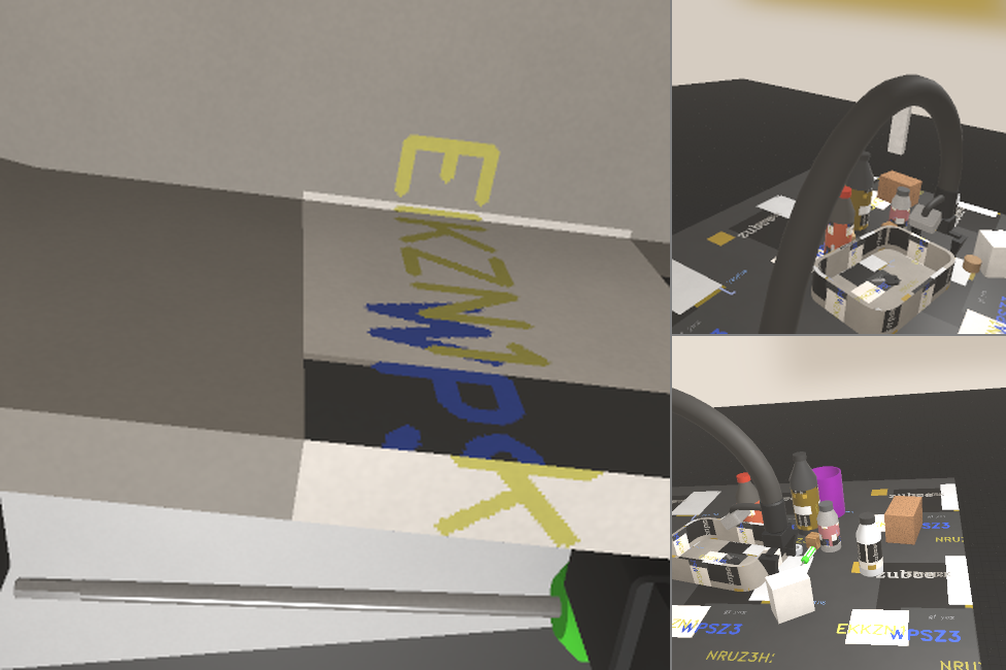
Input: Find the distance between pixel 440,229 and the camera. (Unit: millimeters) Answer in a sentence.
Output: Relative to the camera, pixel 440,229 sits at a depth of 116 mm.
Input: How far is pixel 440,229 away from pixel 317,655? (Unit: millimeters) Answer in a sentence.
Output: The direct distance between pixel 440,229 and pixel 317,655 works out to 82 mm.
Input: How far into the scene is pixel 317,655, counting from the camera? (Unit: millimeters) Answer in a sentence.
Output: Pixel 317,655 appears at a camera distance of 161 mm.
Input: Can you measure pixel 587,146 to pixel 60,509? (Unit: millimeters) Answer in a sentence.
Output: The distance of pixel 587,146 from pixel 60,509 is about 93 mm.
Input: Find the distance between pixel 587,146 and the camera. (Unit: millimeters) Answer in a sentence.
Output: The scene depth at pixel 587,146 is 117 mm.
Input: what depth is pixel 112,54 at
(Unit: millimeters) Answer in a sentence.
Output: Seen from the camera, pixel 112,54 lies at a depth of 110 mm.
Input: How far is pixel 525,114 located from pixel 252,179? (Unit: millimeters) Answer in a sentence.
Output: Taking depth into account, pixel 525,114 and pixel 252,179 are 34 mm apart.
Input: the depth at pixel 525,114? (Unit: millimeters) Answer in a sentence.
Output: As far as I can tell, pixel 525,114 is 115 mm from the camera.
